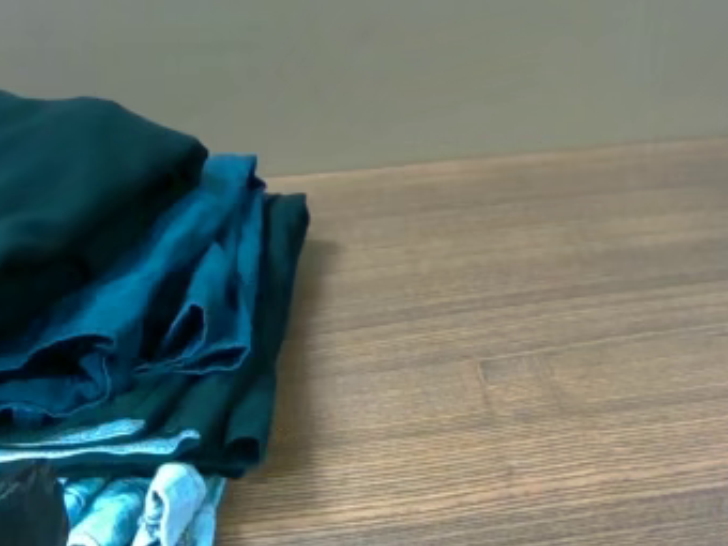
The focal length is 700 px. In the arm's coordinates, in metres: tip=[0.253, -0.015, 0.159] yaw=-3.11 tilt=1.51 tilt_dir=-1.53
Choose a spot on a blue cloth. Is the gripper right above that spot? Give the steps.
Blue cloth: at (178, 292)
Going straight down, the gripper lands: below the image
Error right in the image ≈ -0.110 m
Error up in the image ≈ 0.203 m
Image right, in the arm's axes = (cos(yaw), sin(yaw)) = (cos(-3.11), sin(-3.11)) = (-1.000, -0.032)
Image up, in the arm's axes = (-sin(yaw), cos(yaw)) = (0.032, -1.000)
Move = error right * image right + error up * image up = -0.110 * (-1.000, -0.032) + 0.203 * (0.032, -1.000) = (0.116, -0.199) m
Target = tip + move = (0.253, -0.015) + (0.116, -0.199) = (0.369, -0.214) m
Distance to move = sqrt(0.116^2 + (-0.199)^2) = 0.230 m
Lined up (within 0.02 m)? 0.230 >= 0.02, so no
